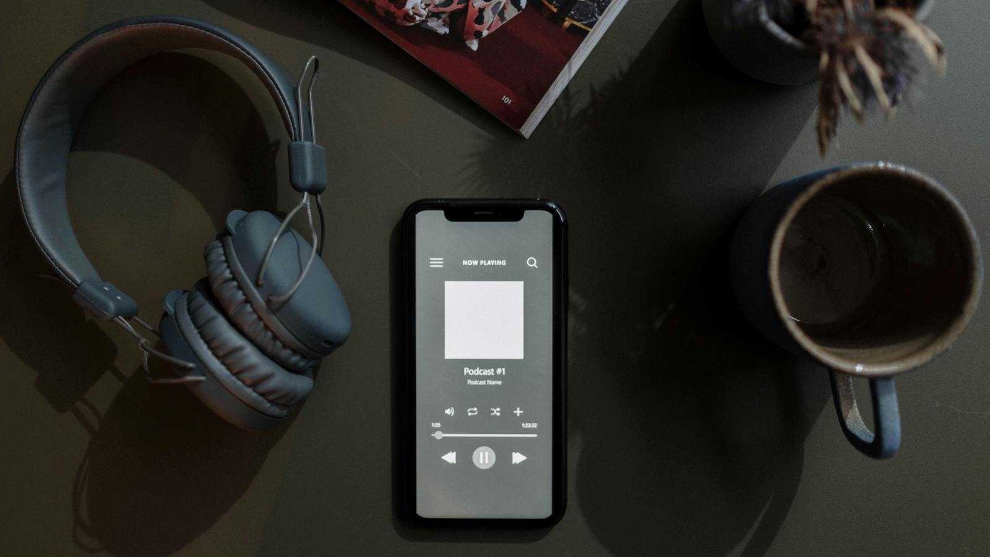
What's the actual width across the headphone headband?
11.5 centimeters
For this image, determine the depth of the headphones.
29.0 centimeters
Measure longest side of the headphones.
17.3 centimeters
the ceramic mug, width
10.3 centimeters
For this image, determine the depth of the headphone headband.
33.3 centimeters
